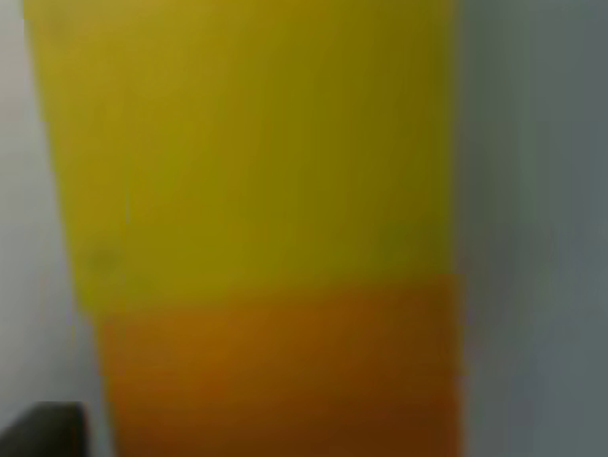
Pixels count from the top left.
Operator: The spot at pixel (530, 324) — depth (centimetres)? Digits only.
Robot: 14.9
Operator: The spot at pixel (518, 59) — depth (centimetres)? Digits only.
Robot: 13.6
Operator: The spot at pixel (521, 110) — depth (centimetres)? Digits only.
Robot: 13.9
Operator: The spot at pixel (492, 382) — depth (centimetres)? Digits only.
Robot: 15.1
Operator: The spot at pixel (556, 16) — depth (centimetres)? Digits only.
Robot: 13.4
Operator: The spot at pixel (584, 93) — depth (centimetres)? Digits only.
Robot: 13.8
